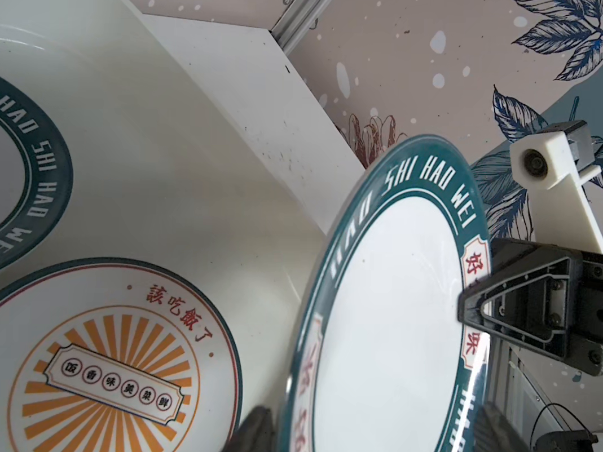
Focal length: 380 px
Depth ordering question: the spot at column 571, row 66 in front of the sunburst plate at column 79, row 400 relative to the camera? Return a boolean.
False
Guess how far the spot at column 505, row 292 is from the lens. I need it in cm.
Looks like 20.9cm.
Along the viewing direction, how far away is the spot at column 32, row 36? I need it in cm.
Estimated at 38.1cm.
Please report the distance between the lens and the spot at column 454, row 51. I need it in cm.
61.1cm, roughly.
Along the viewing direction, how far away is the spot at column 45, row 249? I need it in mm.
It's 305mm away.
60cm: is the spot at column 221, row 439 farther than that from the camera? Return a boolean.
False
